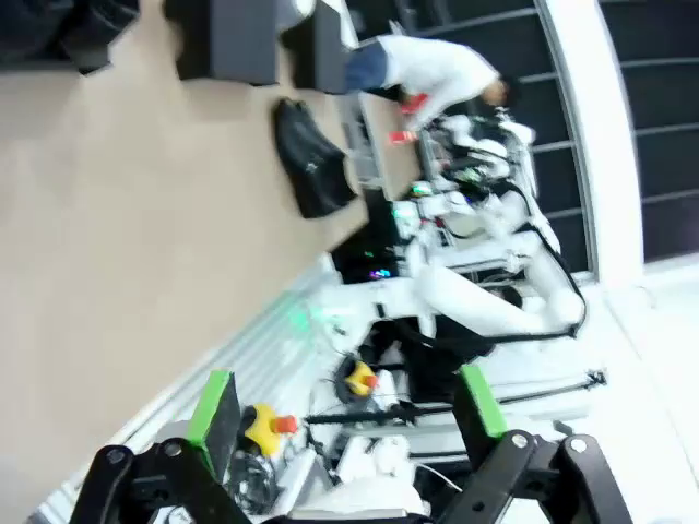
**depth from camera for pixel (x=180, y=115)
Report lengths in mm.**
It's about 516 mm away.

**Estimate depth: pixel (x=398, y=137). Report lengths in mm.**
I'd estimate 2254 mm.

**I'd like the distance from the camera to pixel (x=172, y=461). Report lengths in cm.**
Close to 9.0 cm.

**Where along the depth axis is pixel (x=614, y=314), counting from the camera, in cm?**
The depth is 295.6 cm.

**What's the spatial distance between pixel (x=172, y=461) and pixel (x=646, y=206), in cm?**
Somewhere around 423.0 cm.

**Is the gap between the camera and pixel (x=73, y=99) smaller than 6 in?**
No

